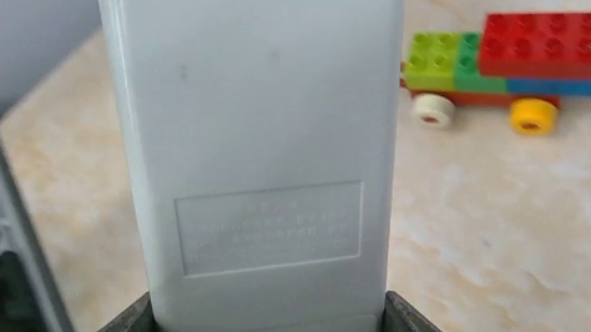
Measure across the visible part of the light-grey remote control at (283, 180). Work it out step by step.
Actual size ~ 5.2 cm
Edge pixels: (131, 180), (390, 180)
Size in the image = 390 - 131 = 259 px
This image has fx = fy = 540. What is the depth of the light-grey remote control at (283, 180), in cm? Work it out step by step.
Distance from the camera = focal length * actual size / size in the image = 540 * 5.2 / 259 = 10.8 cm
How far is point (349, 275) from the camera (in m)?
0.12
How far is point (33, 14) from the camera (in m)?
0.56
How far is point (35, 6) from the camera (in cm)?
55.6
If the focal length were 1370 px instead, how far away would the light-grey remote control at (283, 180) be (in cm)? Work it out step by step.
Distance from the camera = focal length * actual size / size in the image = 1370 * 5.2 / 259 = 27.5 cm
